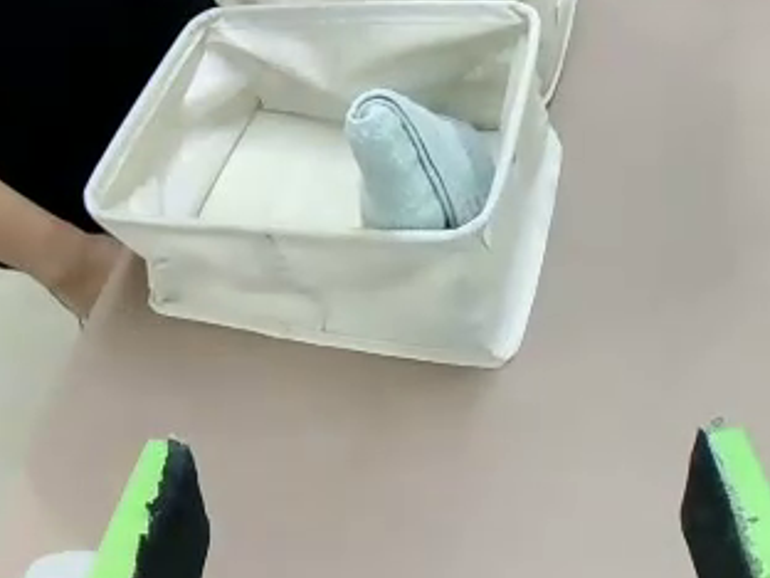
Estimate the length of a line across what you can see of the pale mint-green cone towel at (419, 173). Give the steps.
Physical size ≈ 7.4 cm
Endpoints: (419, 104), (419, 230)
Size in pixels = 230 − 104 = 126 px
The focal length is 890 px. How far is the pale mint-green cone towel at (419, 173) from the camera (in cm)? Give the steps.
Depth = focal length × physical size / size in pixels = 890 × 7.4 / 126 = 52.3 cm
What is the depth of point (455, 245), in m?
0.490
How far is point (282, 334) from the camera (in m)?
0.617
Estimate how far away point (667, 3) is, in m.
0.791
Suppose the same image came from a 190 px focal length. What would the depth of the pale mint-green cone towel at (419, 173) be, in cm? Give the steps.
Depth = focal length × physical size / size in pixels = 190 × 7.4 / 126 = 11.2 cm
